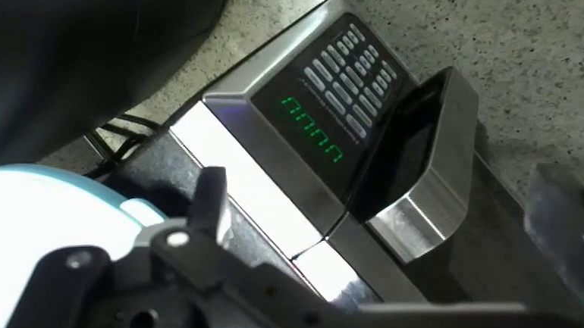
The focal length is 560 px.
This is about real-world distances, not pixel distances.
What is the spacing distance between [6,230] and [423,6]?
1.195 ft

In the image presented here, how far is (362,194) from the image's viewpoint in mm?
302

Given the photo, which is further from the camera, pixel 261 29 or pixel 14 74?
pixel 261 29

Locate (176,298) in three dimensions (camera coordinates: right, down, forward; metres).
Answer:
(-0.024, 0.028, 0.115)

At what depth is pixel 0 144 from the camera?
1.057 ft

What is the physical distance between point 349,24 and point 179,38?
0.15 metres

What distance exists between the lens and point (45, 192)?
0.974 feet

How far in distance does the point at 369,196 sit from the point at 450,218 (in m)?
0.04

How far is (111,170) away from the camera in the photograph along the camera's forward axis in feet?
0.98

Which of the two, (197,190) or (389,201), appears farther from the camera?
(389,201)

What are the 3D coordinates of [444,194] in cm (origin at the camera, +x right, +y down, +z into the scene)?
(7.6, 1.5, 28.1)

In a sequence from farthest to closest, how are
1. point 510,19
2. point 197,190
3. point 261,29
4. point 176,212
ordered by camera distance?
point 261,29 > point 510,19 > point 176,212 > point 197,190

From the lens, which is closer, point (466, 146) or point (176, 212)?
point (176, 212)

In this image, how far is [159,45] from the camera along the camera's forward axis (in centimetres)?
44.4

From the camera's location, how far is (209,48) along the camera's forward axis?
563mm

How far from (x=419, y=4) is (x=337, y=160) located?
0.775 ft

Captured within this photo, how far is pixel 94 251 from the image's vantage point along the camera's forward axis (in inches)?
4.33

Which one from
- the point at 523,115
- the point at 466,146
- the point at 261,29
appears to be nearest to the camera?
the point at 466,146

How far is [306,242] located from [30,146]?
0.21 metres

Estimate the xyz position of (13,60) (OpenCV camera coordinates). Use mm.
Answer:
(-149, -56, 292)

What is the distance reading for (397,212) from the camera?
27.6 centimetres

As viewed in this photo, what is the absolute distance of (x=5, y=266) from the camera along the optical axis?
13.52 inches

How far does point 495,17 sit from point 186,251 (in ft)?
1.39
